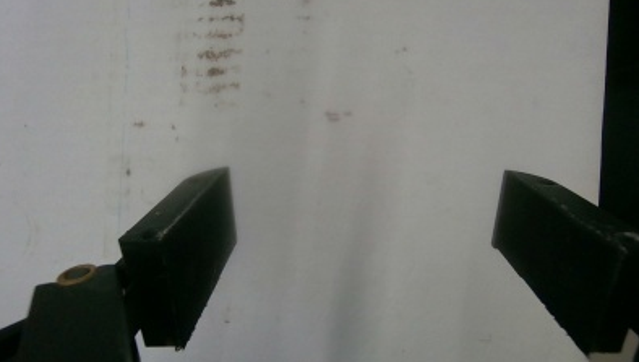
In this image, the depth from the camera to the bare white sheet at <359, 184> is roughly 21.8 centimeters.
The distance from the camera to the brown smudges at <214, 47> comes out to 22.7 centimeters.
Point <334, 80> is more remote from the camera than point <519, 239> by 12.8 centimeters.
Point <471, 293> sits 21.1 centimeters from the camera.
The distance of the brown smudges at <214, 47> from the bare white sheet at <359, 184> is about 12.7 centimeters.
